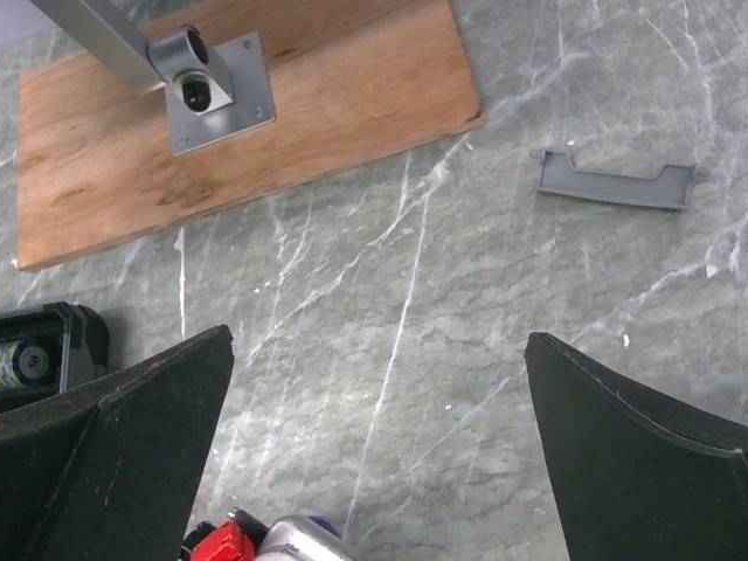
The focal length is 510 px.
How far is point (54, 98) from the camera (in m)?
0.507
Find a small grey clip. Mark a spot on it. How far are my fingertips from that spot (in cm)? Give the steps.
Where the fingertips would meet: at (376, 342), depth ≈ 14.9 cm
Small grey clip: at (615, 180), depth ≈ 36.9 cm
Forward = object depth - fingertip depth = 36.9 - 14.9 = 22.0 cm
Right of the fingertips ≈ 16.6 cm
Down from the fingertips ≈ -9.0 cm
Total distance = sqrt(forward^2 + right^2 + down^2) = sqrt(22.0^2 + 16.6^2 + (-9.0)^2) = 29.0 cm
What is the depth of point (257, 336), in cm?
40.5
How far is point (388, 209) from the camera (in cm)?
40.7
